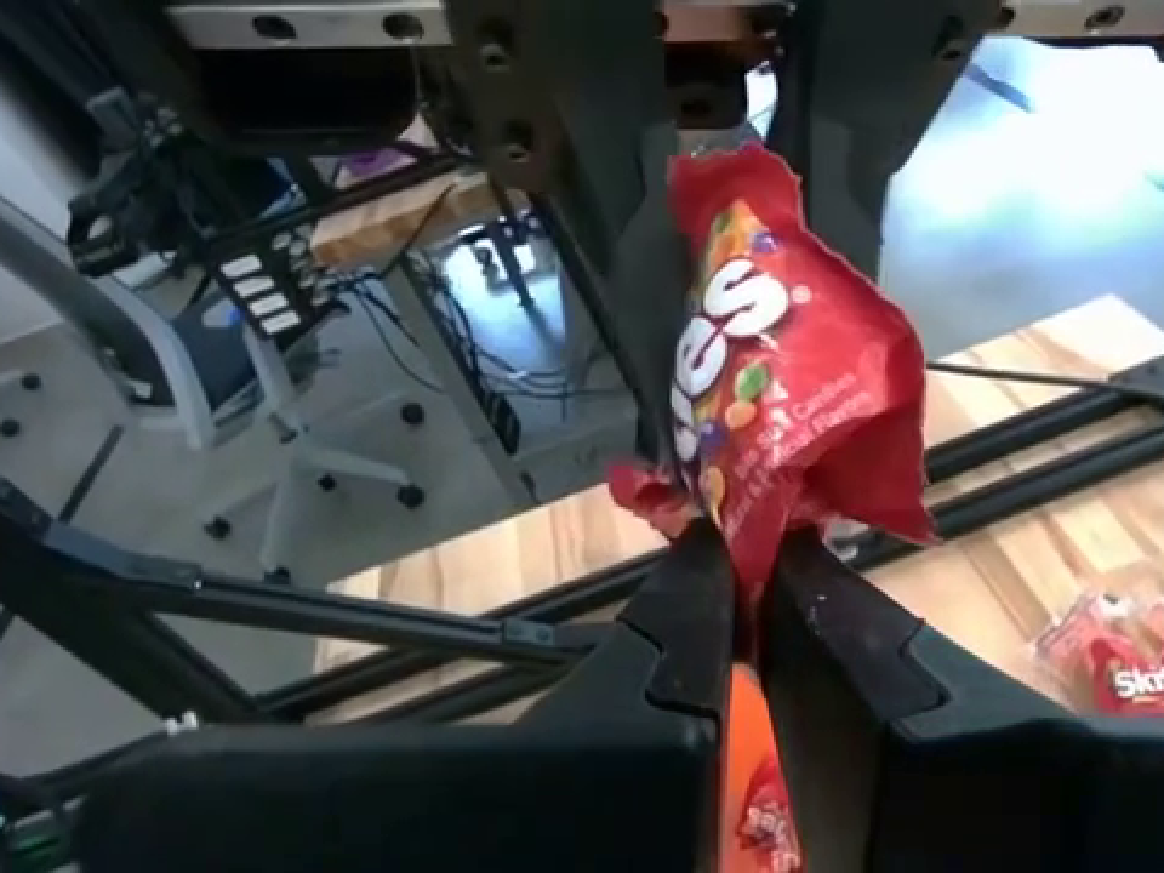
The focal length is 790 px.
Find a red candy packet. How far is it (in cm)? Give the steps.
Pixel: (796, 391)
Edge pixels: (670, 387), (921, 366)
Size in the image = √((921 − 670)² + (387 − 366)²) = 252 px
Physical size ≈ 3.2 cm
Depth = focal length × physical size / size in the image = 790 × 3.2 / 252 = 10.0 cm
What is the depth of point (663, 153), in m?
0.115
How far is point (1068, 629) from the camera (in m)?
0.489
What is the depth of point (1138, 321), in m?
0.675
